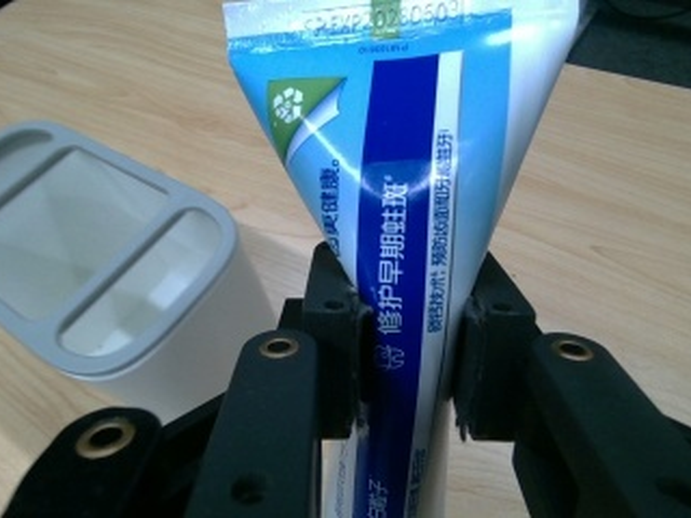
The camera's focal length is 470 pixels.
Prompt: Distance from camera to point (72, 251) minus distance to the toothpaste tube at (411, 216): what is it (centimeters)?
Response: 13.4

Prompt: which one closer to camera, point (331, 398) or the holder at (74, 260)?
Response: point (331, 398)

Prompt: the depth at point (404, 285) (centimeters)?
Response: 8.0

